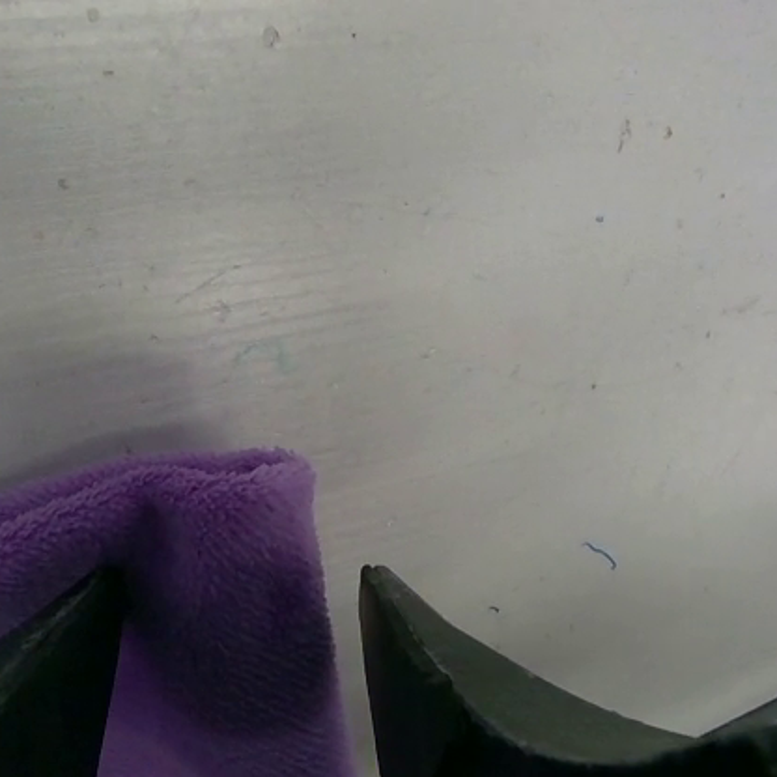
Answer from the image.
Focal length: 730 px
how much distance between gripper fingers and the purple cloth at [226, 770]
about 1.6 inches
